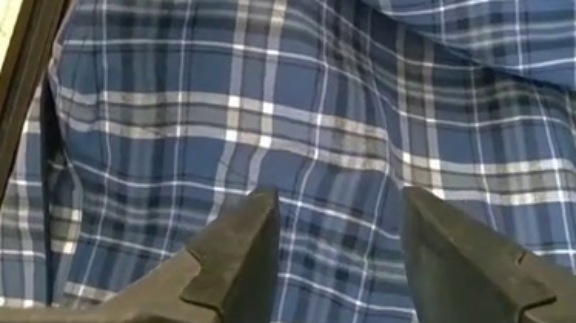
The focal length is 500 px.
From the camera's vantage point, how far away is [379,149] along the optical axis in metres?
0.246

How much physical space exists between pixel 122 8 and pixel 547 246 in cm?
23.6

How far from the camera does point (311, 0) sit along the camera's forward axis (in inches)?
9.56

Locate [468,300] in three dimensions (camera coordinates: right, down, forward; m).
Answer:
(0.027, 0.020, 0.074)

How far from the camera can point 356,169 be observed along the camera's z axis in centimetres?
24.2

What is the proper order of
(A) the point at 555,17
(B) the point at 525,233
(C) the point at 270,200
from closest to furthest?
(C) the point at 270,200 → (A) the point at 555,17 → (B) the point at 525,233

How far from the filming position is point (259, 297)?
0.261 ft

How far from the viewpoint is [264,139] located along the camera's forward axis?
244mm

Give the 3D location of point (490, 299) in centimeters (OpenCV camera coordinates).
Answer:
(2.7, 1.8, 6.7)

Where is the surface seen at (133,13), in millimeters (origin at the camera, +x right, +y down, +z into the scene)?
(-71, -69, 227)

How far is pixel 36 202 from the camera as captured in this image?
24.7 cm

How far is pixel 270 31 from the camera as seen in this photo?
0.236 m

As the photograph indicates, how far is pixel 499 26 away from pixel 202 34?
140 millimetres

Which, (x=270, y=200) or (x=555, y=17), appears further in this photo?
(x=555, y=17)

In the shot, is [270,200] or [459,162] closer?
[270,200]

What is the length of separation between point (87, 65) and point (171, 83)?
1.55 inches

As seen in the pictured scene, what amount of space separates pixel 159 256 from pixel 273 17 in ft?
0.441

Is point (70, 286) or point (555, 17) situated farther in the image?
point (70, 286)

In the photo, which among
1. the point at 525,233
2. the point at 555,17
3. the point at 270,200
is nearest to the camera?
the point at 270,200

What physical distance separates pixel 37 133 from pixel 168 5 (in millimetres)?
88

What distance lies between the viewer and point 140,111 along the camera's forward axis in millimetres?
244

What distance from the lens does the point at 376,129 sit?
0.248 metres
